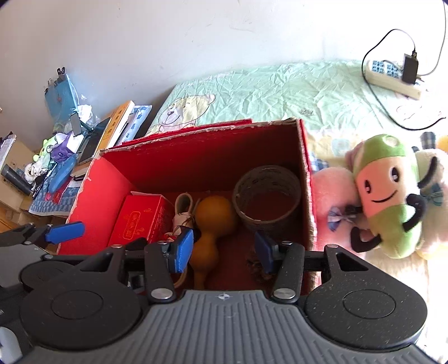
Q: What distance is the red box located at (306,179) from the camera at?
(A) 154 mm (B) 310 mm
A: A
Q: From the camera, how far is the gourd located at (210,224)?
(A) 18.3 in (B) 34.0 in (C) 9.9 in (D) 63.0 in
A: C
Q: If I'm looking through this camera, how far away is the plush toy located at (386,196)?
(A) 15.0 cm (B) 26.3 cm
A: A
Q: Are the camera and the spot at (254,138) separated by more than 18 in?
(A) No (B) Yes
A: A
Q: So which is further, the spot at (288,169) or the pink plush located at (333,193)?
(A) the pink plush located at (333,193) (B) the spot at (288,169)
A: B
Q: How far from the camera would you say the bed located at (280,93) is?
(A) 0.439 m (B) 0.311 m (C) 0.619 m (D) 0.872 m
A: A
